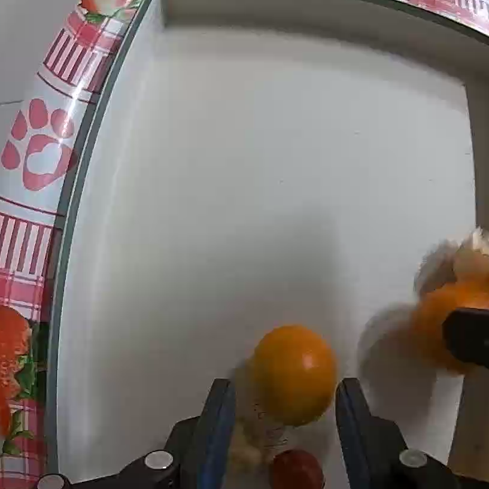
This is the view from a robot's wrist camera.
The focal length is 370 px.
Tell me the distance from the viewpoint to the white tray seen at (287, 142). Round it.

16 centimeters.

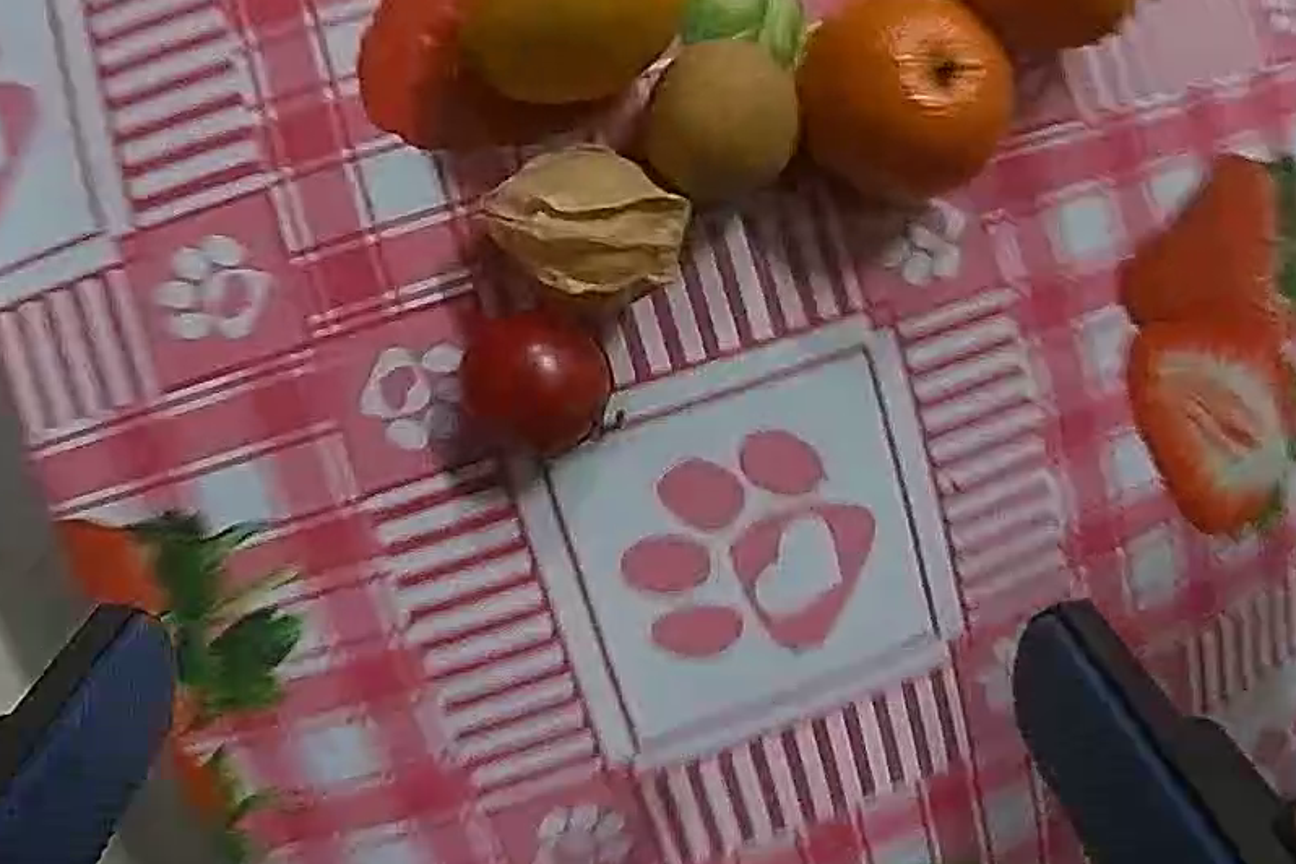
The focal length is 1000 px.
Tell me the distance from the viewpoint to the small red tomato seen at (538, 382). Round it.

16 centimeters.

